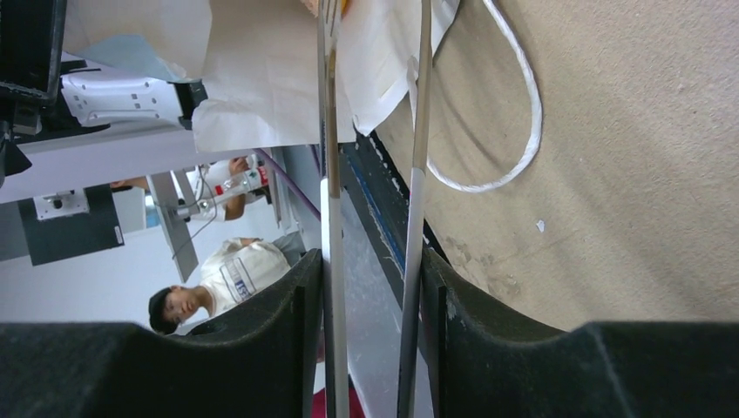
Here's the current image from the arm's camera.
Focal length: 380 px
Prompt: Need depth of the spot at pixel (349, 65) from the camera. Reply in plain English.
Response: About 29.0cm from the camera.

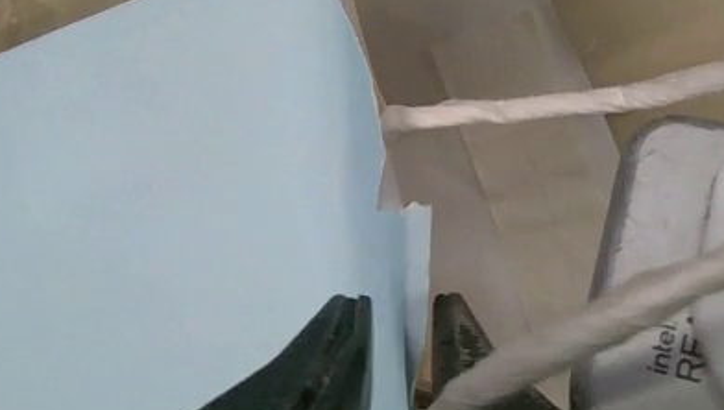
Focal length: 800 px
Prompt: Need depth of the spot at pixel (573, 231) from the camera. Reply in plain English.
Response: About 29.7cm from the camera.

